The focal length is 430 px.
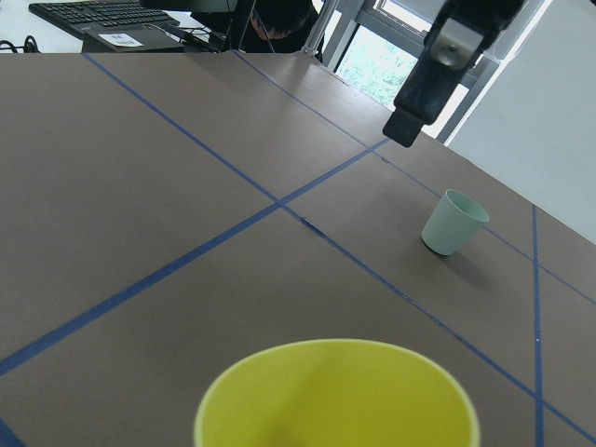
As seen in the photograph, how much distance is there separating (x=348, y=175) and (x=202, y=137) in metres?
0.27

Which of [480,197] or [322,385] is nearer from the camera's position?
[322,385]

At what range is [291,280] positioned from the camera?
1.557 feet

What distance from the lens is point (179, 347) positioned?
1.143ft

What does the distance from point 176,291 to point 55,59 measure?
1.436 ft

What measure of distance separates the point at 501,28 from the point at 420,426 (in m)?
0.16

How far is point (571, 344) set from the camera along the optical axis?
65.9cm

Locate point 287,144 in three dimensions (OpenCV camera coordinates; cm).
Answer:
(-1.8, -13.8, 74.4)

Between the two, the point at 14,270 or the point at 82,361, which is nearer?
the point at 82,361

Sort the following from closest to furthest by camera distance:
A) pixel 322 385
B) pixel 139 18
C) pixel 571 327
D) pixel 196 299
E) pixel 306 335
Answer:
pixel 322 385, pixel 196 299, pixel 306 335, pixel 571 327, pixel 139 18

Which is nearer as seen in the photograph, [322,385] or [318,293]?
[322,385]

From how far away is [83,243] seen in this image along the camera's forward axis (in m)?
0.39

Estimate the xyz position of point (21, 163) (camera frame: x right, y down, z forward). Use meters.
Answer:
(-0.274, -0.061, 0.427)

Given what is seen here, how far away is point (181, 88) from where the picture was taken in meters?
0.72

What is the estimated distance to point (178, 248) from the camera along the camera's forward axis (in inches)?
17.09

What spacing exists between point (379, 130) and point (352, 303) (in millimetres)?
651

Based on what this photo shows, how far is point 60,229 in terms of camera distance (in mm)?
385

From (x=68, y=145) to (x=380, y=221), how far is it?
443 mm

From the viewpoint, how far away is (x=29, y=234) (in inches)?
14.43

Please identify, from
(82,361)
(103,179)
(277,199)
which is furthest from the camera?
(277,199)

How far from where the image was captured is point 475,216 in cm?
67.4

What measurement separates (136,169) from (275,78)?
572 mm

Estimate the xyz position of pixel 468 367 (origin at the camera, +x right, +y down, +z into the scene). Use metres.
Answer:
(0.198, 0.165, 0.500)
